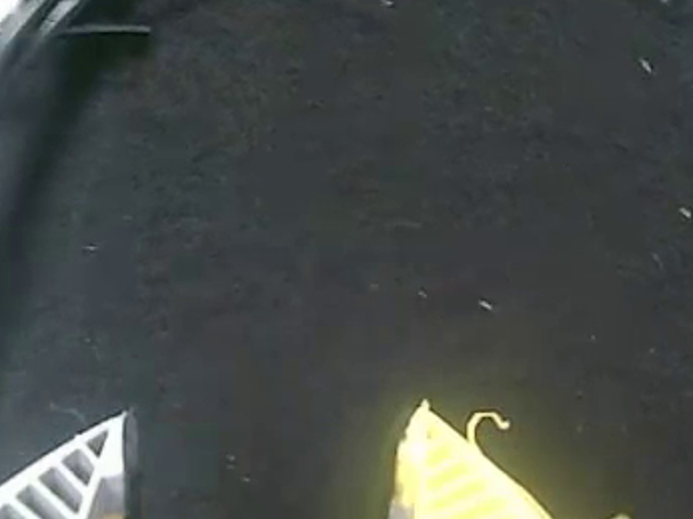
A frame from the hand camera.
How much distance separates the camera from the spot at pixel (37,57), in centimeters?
20.8 cm
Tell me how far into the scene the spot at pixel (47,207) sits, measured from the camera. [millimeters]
192 mm
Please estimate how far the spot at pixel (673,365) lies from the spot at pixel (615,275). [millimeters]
24 mm
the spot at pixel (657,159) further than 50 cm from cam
No
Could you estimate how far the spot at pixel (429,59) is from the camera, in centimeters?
24.1 cm
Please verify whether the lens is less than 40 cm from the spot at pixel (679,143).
Yes
